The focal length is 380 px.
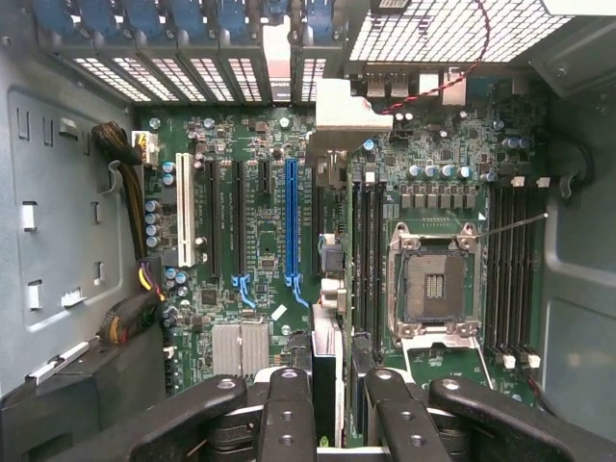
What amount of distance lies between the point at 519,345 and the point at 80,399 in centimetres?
31.4

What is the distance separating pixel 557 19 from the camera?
0.657ft

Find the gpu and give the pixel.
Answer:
(327, 337)

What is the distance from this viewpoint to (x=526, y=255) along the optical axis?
307mm

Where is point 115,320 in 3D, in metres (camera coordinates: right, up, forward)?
(-0.118, -0.053, 0.233)

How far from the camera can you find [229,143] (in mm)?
295

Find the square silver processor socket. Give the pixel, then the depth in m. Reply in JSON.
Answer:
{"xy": [433, 283], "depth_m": 0.308}

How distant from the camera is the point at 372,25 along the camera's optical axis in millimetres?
207

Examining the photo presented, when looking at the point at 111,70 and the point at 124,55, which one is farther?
the point at 111,70

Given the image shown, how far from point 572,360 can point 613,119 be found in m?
0.173

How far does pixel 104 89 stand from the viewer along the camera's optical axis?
0.244 metres

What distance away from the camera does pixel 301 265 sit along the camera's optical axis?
0.302 m

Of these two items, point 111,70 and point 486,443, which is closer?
point 486,443

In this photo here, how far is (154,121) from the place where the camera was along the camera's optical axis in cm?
29.1

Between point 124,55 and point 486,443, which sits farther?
point 124,55

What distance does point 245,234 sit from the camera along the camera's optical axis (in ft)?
0.977

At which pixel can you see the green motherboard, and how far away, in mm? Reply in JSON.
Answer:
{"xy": [261, 242], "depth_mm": 301}

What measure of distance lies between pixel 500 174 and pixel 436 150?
5.5 cm

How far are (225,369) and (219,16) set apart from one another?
244 millimetres

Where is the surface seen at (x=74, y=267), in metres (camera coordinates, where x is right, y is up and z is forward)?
(-0.133, -0.018, 0.215)
